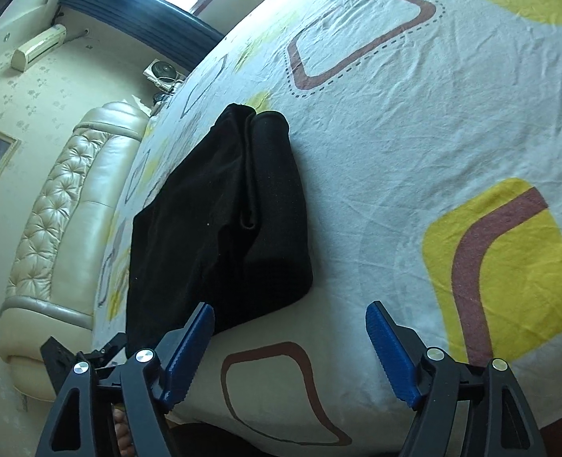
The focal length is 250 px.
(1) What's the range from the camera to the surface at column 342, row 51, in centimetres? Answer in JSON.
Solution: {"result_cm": 20.9}
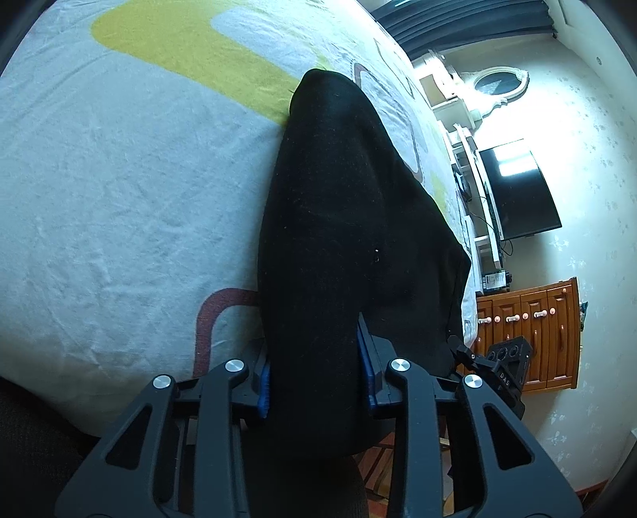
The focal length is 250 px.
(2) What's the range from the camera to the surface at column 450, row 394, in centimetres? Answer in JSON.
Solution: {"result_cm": 6.5}
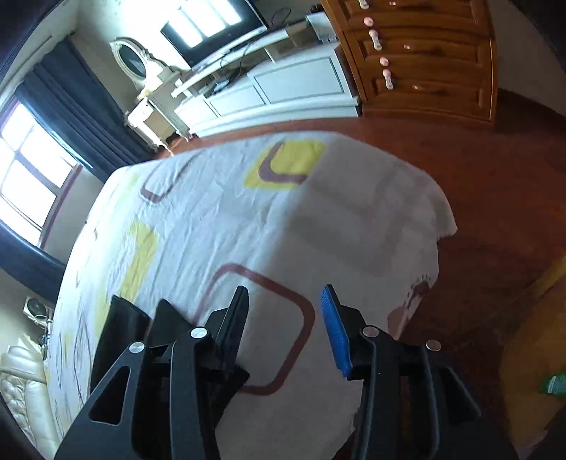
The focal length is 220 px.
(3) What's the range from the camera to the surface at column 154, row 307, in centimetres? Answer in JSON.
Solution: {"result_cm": 21.2}
